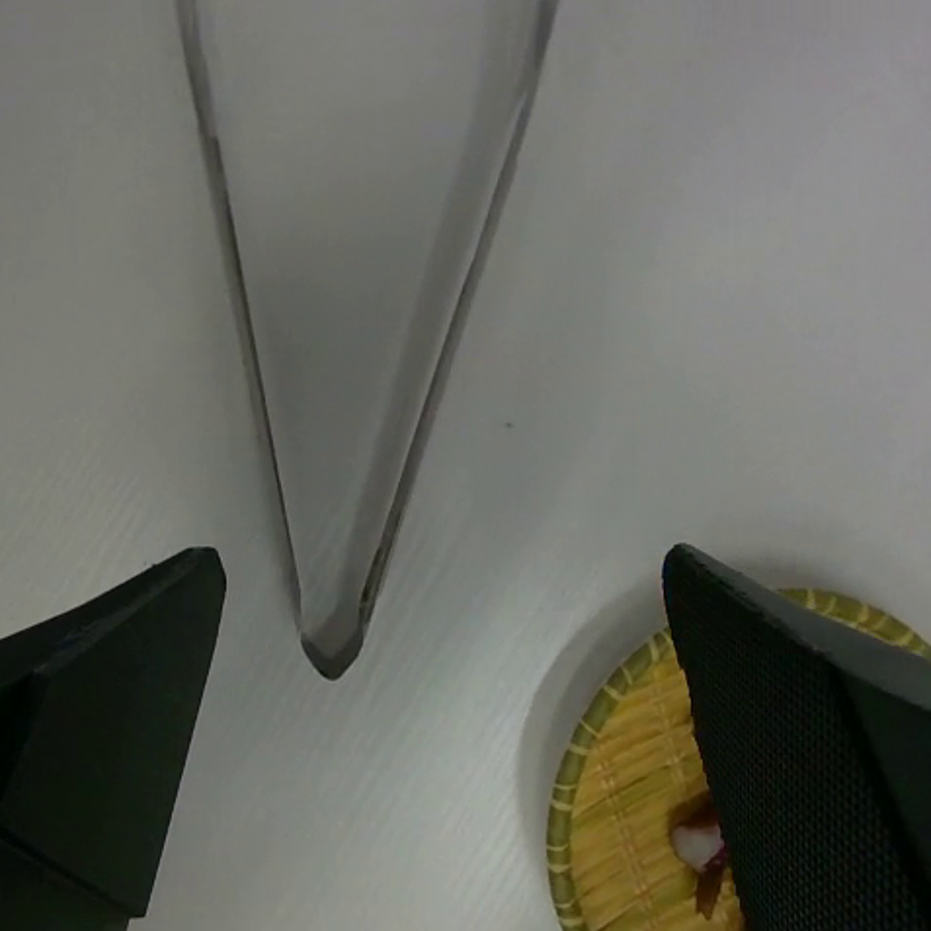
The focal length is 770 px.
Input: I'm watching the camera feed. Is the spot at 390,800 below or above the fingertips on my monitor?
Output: Below.
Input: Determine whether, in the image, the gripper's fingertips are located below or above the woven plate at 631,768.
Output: Above.
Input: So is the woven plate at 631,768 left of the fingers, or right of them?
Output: Right.
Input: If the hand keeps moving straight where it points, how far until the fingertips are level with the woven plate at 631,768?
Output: Approximately 1.5 cm.
